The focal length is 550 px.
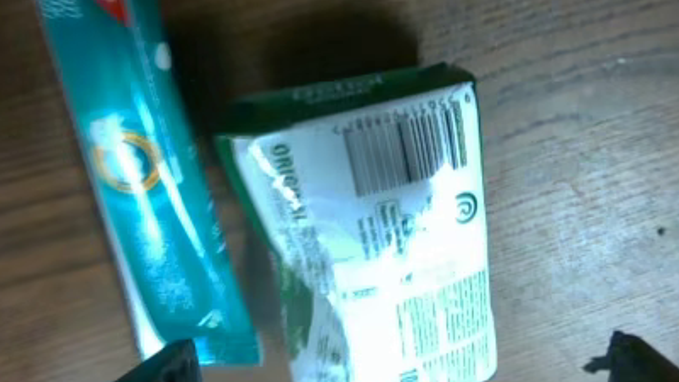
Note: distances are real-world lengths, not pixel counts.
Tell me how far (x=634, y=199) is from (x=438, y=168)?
0.083 metres

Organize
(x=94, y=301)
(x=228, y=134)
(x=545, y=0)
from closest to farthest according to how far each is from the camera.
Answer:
1. (x=228, y=134)
2. (x=545, y=0)
3. (x=94, y=301)

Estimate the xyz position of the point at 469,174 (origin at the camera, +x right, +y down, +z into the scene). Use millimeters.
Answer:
(28, -4, 117)

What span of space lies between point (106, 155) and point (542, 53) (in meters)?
0.110

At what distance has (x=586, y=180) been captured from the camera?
157mm

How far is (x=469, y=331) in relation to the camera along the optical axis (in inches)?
5.35

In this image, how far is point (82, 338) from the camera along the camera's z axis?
16.4 centimetres

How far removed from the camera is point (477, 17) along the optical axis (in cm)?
13.6

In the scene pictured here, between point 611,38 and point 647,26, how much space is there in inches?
0.41

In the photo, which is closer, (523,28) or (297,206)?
(297,206)

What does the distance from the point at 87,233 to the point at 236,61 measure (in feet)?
0.202

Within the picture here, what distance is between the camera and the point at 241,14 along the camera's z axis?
13.2 cm

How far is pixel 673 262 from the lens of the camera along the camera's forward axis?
171mm

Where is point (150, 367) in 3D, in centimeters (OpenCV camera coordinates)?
(-2.7, 2.6, 8.3)

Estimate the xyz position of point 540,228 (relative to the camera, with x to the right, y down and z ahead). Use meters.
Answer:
(0.061, 0.011, 0.162)

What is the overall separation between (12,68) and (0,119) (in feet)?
0.044

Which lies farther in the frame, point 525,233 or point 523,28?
point 525,233

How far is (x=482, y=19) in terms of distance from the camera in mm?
137

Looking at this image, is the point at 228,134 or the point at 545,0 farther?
the point at 545,0

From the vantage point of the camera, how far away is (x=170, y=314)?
150mm

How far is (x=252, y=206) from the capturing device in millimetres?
122

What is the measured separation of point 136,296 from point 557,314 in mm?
127

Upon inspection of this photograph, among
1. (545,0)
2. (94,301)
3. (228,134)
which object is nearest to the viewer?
(228,134)
